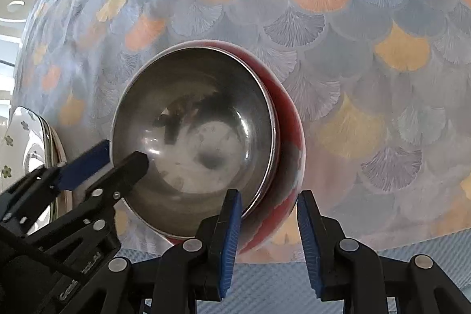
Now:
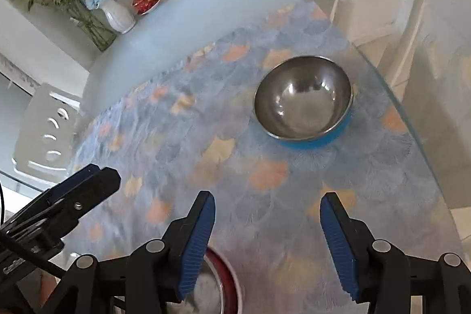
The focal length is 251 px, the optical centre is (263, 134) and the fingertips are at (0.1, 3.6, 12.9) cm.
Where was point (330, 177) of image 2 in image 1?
[401, 20]
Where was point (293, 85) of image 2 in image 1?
out of view
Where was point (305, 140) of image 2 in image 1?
out of view
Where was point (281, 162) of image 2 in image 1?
out of view
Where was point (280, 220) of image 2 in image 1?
[336, 51]
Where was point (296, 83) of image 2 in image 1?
out of view
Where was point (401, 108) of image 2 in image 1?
out of view
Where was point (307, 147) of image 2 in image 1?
out of view
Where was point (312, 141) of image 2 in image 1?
out of view
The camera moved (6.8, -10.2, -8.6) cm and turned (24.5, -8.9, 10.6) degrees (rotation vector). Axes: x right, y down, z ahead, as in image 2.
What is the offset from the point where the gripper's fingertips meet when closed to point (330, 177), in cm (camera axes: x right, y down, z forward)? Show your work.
In image 1: (401, 20)
Lens distortion: too large to triangulate
Depth: about 29.1 cm
Right of the camera: about 8.0 cm
Down from the camera: about 5.1 cm
Offset = (right, down, depth) - fingertips = (8.0, 5.1, 29.1) - (0.1, 3.6, 12.9) = (7.9, 1.5, 16.2) cm
Would closing now pinch that exact spot? no
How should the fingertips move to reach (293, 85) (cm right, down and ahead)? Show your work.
In image 1: out of view, so can't triangulate
Depth: about 31.4 cm
Right of the camera: about 3.8 cm
Down from the camera: about -6.3 cm
Offset = (right, down, depth) - fingertips = (3.8, -6.3, 31.4) - (0.1, 3.6, 12.9) = (3.7, -9.9, 18.5) cm
Would closing now pinch that exact spot? no
